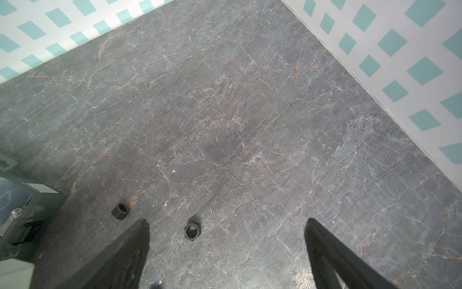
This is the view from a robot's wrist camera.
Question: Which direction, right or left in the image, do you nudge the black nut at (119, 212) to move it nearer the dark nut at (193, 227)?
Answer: Right.

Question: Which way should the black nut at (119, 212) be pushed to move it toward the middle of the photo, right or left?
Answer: Right.

